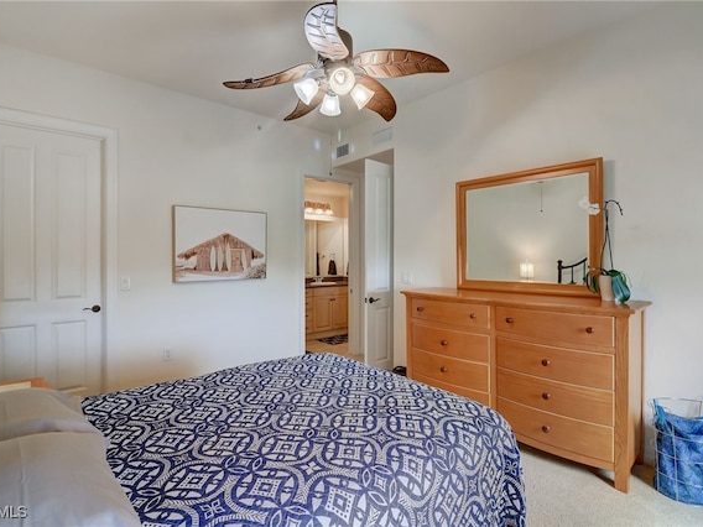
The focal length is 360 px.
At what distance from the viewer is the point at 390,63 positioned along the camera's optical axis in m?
1.90

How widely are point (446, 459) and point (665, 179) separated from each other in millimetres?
2155

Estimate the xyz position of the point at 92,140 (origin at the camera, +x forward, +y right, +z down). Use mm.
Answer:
(2795, -2105, -997)

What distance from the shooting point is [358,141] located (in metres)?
4.03

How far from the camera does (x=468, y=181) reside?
3.02 meters

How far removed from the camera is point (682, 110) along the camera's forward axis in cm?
212

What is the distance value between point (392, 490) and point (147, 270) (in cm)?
282

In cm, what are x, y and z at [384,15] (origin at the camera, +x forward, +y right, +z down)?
(219, 20, -152)

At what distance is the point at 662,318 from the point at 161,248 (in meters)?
3.69

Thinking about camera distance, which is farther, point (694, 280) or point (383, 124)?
point (383, 124)

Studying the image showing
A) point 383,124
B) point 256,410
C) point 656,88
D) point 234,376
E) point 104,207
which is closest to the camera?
point 256,410

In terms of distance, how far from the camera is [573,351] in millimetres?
2084

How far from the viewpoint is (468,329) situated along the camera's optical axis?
2519 mm

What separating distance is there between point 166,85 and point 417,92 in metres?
2.24

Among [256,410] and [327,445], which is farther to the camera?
[256,410]

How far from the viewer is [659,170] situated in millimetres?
2191

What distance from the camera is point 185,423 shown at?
1.29m

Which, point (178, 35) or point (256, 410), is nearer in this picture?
point (256, 410)

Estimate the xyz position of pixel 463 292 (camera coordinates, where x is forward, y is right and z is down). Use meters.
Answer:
(2.87, 0.89, 0.23)

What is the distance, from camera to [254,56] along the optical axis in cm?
260

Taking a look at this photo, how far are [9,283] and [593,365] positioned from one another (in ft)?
12.6

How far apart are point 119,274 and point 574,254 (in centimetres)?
347

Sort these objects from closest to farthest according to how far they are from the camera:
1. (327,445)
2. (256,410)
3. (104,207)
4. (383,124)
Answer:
(327,445), (256,410), (104,207), (383,124)
